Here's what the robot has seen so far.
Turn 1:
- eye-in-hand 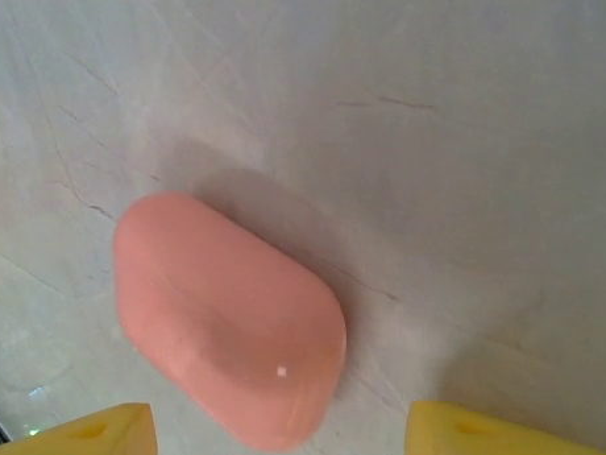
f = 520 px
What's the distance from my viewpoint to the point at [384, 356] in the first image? 10.2 centimeters.
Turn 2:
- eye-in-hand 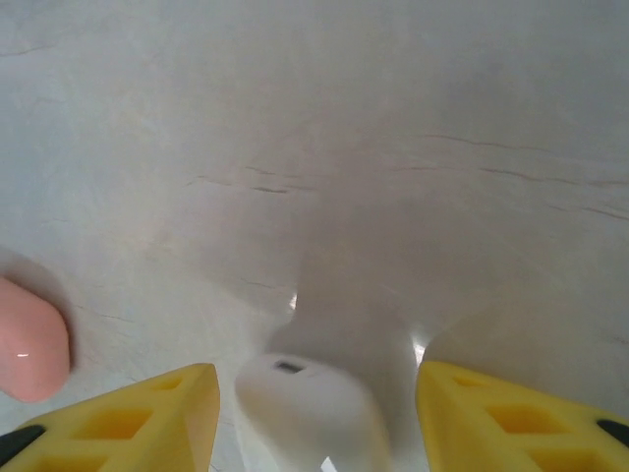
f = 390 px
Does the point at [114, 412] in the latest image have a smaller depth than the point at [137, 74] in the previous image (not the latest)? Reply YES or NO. YES.
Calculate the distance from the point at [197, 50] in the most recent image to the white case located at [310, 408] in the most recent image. 9.1 centimeters.
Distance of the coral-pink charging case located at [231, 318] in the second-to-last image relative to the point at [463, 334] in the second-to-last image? 4.1 centimeters.
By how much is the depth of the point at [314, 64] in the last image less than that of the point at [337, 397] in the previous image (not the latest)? 2.9 centimeters.
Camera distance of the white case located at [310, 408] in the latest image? 8.9 centimeters.
